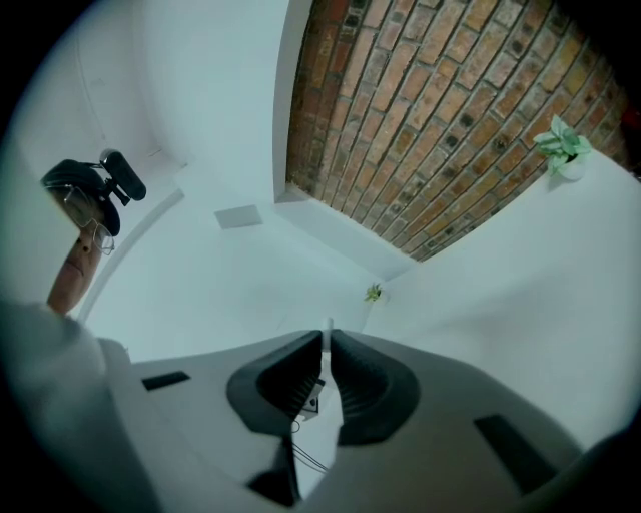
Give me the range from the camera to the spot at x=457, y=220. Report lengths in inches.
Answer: 18.0 in.
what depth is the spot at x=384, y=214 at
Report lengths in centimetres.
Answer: 62.3 cm.
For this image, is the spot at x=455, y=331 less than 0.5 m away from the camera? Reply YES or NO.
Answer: YES.
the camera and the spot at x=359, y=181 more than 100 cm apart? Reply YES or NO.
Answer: NO.
